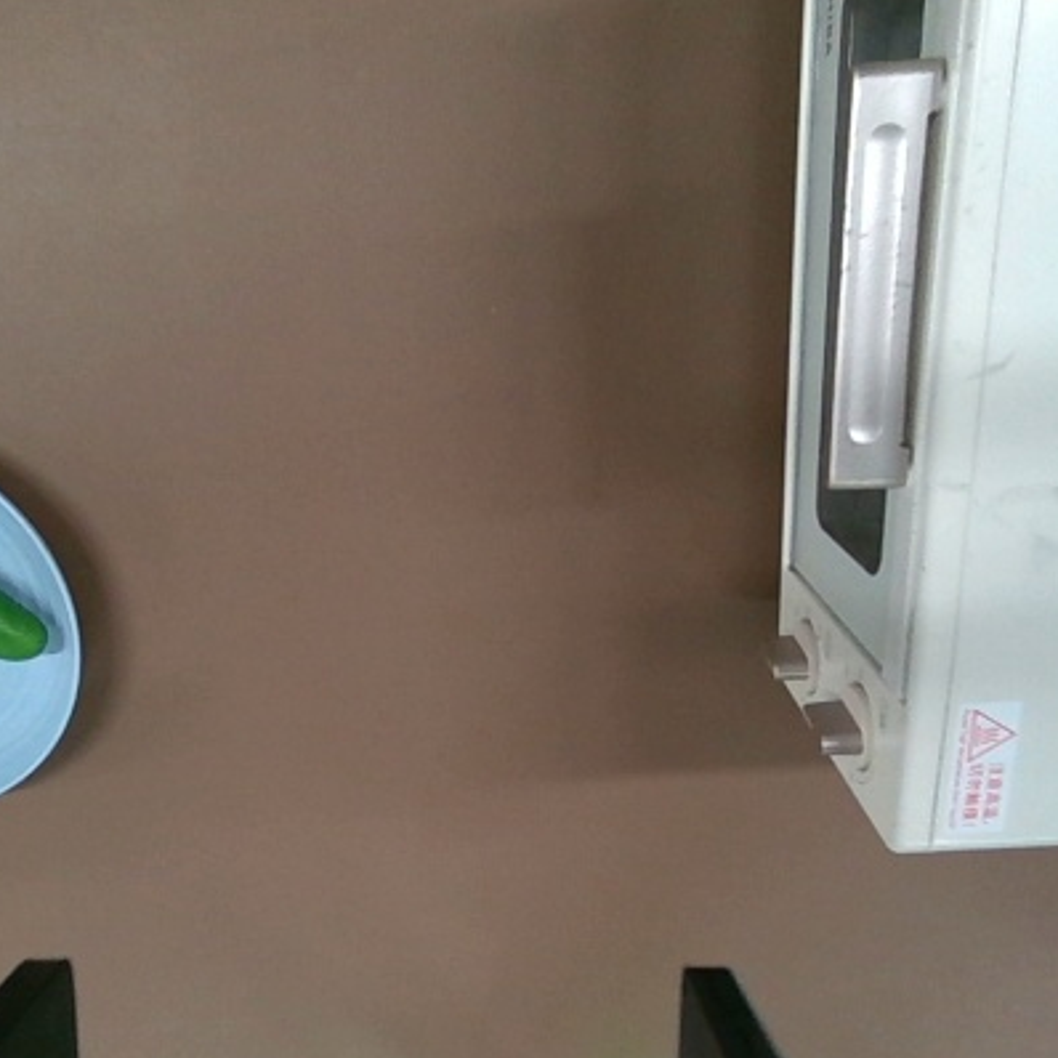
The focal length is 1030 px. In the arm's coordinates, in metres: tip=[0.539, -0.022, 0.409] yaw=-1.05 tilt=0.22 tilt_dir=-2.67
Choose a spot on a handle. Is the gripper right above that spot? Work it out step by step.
Handle: at (894, 97)
Where the gripper would land: (451, 453)
Offset right in the image ≈ 0.143 m
Offset up in the image ≈ 0.144 m
Image right, in the arm's axes = (cos(yaw), sin(yaw)) = (cos(-1.05), sin(-1.05)) = (0.498, -0.867)
Image up, in the arm's axes = (-sin(yaw), cos(yaw)) = (0.867, 0.498)
Move = offset right × image right + offset up × image up = 0.143 × (0.498, -0.867) + 0.144 × (0.867, 0.498) = (0.196, -0.052) m
Goal = tip + move = (0.539, -0.022) + (0.196, -0.052) = (0.735, -0.074) m
Distance to move = √(0.196² + (-0.052)²) = 0.203 m
Lined up (within 0.02 m)? 0.203 ≥ 0.02, so no
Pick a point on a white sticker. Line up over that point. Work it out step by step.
White sticker: at (990, 727)
Where the gripper would land: (451, 453)
Offset right in the image ≈ 0.198 m
Offset up in the image ≈ -0.065 m
Image right, in the arm's axes = (cos(yaw), sin(yaw)) = (cos(-1.05), sin(-1.05)) = (0.498, -0.867)
Image up, in the arm's axes = (-sin(yaw), cos(yaw)) = (0.867, 0.498)
Move = offset right × image right + offset up × image up = 0.198 × (0.498, -0.867) + (-0.065) × (0.867, 0.498) = (0.042, -0.204) m
Goal = tip + move = (0.539, -0.022) + (0.042, -0.204) = (0.581, -0.226) m
Distance to move = √(0.042² + (-0.204)²) = 0.208 m
Lined up before moving (within 0.02 m)? 0.208 ≥ 0.02, so no
